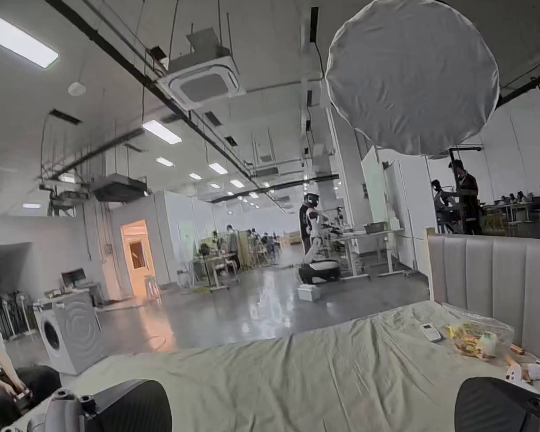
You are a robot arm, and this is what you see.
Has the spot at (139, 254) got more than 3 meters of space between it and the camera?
Yes.
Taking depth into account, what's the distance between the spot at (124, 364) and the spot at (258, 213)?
Approximately 6.63 meters.
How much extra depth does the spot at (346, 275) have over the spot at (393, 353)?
Approximately 3.55 meters.
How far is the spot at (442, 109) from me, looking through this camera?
Approximately 0.96 meters.
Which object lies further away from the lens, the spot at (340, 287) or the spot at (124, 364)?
The spot at (340, 287).
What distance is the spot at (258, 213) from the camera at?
Approximately 7.65 meters.
